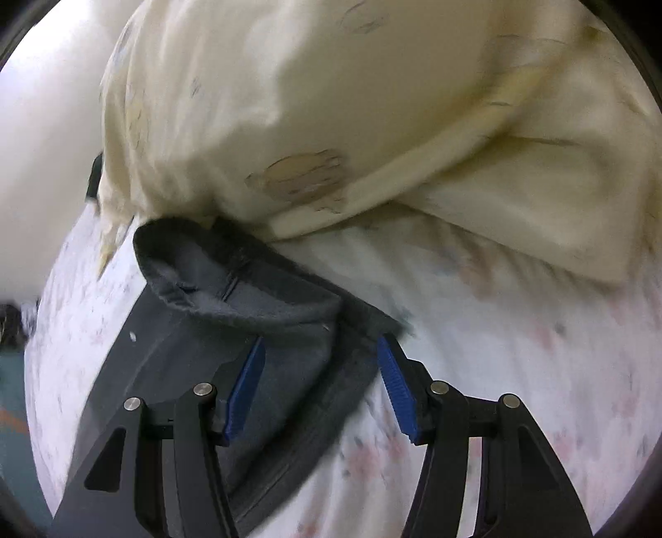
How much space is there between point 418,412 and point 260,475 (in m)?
0.126

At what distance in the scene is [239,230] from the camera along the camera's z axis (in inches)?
8.21

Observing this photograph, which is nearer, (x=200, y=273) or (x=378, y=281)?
(x=378, y=281)

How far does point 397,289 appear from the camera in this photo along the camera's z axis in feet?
0.521

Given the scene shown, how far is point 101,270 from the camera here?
1.156 ft

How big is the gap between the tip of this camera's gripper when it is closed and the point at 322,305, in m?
0.037

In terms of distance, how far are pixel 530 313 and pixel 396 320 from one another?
0.090 metres

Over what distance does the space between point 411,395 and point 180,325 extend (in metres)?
0.209

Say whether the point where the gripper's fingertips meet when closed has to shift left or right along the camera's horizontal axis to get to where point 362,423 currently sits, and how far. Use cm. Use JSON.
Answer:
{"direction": "right", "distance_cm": 2.3}

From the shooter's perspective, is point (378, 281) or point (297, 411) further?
point (378, 281)

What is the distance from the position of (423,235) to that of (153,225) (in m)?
0.222

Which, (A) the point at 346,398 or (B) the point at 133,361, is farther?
(B) the point at 133,361

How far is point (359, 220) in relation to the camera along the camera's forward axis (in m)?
0.189

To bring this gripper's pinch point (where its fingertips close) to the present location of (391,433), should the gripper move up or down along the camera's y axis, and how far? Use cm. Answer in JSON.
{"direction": "down", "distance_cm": 5.2}

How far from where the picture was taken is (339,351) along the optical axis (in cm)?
15.3

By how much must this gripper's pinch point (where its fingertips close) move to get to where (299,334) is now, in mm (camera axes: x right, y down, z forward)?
(-15, 1, 32)

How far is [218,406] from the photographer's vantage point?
0.066 metres

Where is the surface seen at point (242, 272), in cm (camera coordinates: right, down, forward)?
(-6.4, -0.3, 19.9)

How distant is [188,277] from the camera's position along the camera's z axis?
0.648 ft

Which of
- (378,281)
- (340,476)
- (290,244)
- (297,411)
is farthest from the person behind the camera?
(290,244)

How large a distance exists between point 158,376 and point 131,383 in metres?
0.051

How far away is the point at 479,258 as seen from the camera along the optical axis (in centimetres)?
14.4

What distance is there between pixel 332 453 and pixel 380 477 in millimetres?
32

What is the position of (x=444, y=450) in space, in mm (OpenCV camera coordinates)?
(31, 44, 47)

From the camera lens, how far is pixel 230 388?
7.4cm

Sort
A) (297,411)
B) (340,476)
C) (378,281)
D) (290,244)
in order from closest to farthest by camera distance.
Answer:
(340,476)
(297,411)
(378,281)
(290,244)

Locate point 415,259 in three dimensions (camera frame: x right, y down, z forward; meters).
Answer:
(0.063, -0.011, 0.163)
